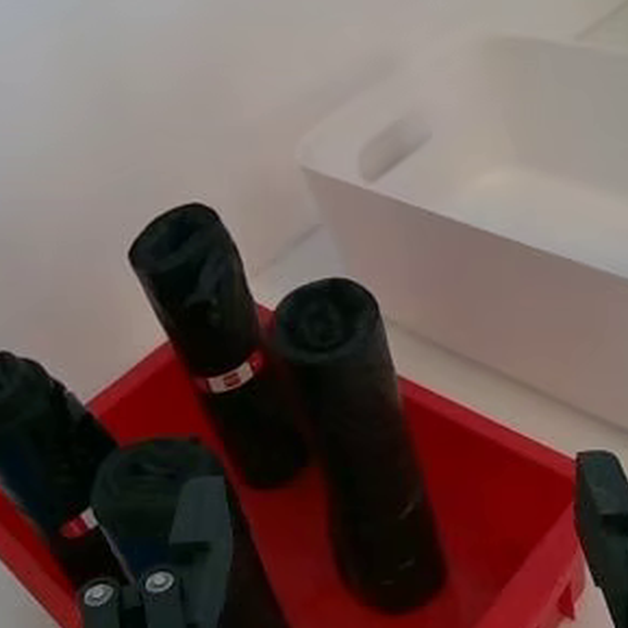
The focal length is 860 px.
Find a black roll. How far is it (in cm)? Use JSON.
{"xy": [327, 333], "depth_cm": 30.7}
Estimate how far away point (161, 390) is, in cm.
45.8
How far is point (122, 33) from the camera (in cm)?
49.3
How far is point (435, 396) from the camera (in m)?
0.393
